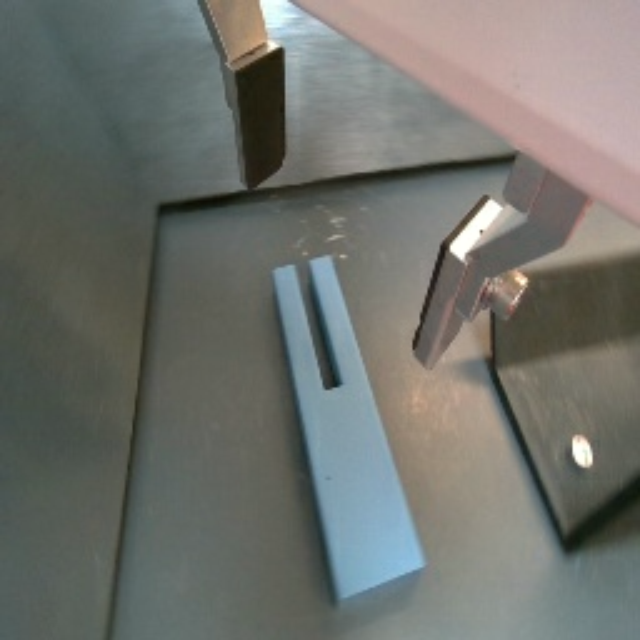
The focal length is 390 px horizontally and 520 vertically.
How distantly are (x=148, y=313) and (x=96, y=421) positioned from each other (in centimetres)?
7.5

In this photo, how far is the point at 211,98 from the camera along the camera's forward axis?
0.294 m

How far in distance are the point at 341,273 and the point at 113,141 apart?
18.2cm

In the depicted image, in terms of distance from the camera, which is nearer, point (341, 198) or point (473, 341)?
point (473, 341)

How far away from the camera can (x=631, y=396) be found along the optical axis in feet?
0.708

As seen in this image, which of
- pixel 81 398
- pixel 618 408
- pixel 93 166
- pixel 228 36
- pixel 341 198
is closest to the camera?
pixel 228 36

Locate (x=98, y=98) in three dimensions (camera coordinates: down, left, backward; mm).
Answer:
(-124, 157, -285)

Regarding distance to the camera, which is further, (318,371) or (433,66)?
(318,371)

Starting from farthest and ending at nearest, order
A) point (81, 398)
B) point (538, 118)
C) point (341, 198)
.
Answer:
point (341, 198) > point (81, 398) > point (538, 118)

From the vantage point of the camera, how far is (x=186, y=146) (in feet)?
0.967

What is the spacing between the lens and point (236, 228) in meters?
0.296

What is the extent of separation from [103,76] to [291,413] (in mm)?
233

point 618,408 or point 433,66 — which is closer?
point 433,66

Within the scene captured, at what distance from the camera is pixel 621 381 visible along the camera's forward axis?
0.724 feet

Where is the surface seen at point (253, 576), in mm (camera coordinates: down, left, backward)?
(88, 27, -180)

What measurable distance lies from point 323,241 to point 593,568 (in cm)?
20.9

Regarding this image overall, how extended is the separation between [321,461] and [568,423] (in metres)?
0.135

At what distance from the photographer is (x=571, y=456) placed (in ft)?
0.655

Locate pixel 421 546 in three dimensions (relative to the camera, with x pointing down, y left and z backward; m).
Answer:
(0.080, -0.052, -0.186)

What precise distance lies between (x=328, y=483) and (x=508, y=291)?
11.1 centimetres

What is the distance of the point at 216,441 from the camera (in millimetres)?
213

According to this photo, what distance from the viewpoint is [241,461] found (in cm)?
20.7

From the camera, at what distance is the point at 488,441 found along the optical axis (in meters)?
0.211
